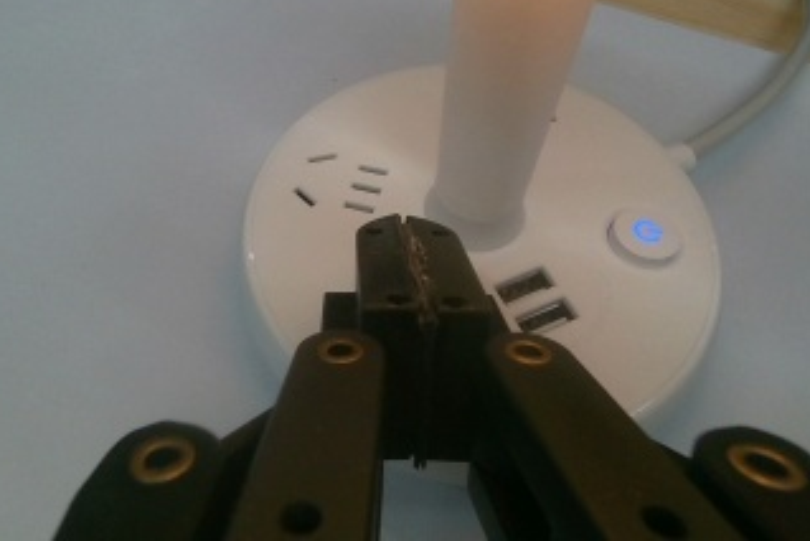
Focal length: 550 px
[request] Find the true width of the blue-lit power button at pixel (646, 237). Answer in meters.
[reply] roughly 0.016m
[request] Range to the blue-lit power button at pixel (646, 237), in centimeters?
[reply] roughly 12.8cm
